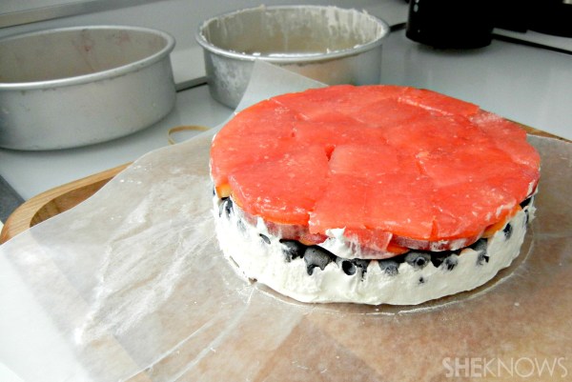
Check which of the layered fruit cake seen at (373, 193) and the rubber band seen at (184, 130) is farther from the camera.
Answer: rubber band
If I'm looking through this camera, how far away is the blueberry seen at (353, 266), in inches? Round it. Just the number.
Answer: 19
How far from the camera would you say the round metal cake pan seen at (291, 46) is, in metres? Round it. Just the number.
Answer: 0.83
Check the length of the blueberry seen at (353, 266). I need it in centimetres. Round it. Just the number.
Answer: 2
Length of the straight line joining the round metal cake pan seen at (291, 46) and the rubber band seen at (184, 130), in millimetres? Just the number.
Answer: 166
